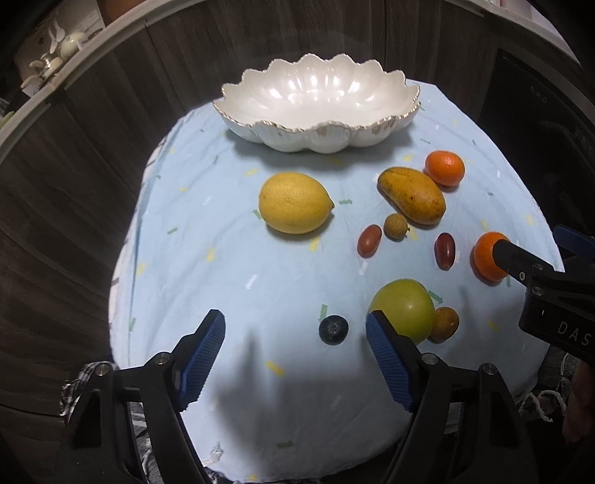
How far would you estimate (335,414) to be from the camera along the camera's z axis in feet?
0.440

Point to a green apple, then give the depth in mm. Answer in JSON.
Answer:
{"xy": [404, 309], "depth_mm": 127}

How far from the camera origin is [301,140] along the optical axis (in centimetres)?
21.1

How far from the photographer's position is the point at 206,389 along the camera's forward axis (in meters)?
0.152

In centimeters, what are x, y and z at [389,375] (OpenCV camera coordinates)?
(3.9, 5.0, 7.8)

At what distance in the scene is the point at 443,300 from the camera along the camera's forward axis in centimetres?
16.0

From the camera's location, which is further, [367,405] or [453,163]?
[453,163]

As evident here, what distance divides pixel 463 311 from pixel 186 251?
0.880ft

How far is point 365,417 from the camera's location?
129mm

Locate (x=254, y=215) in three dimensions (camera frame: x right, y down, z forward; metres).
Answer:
(-0.040, -0.038, 0.226)

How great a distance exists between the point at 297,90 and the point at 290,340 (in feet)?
1.278

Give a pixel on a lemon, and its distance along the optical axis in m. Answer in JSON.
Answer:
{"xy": [294, 203], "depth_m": 0.174}

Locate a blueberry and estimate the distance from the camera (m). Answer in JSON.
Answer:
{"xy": [334, 330], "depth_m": 0.156}

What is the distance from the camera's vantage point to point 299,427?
0.132 meters

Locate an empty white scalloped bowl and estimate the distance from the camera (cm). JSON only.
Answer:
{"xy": [320, 108], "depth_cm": 30.8}

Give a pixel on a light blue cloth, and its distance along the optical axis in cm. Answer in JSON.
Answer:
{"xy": [238, 268], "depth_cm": 20.0}

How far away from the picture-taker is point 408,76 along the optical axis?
465 mm

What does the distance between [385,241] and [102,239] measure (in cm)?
82.7

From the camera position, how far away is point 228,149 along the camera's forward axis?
285 mm

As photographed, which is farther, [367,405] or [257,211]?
[257,211]

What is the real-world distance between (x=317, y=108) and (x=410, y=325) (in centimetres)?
33.3

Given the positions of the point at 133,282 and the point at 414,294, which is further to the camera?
the point at 133,282

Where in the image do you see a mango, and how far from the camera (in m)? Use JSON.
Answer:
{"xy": [411, 196], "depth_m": 0.182}
